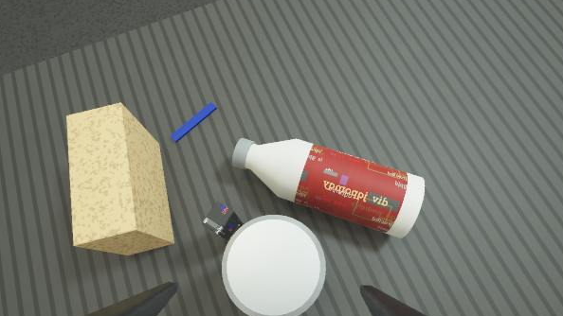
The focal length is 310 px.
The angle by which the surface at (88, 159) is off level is 0 degrees.
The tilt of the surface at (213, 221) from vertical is 90 degrees.
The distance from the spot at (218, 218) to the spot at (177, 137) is 15 cm.
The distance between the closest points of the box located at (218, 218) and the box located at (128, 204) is 5 cm.
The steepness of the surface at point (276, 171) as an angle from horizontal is 42 degrees.
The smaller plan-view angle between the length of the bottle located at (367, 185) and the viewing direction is 68 degrees.
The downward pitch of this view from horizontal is 67 degrees.
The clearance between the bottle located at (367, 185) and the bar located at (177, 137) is 7 cm.
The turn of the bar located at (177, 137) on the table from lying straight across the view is 45 degrees.
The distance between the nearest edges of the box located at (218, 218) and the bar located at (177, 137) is 12 cm.
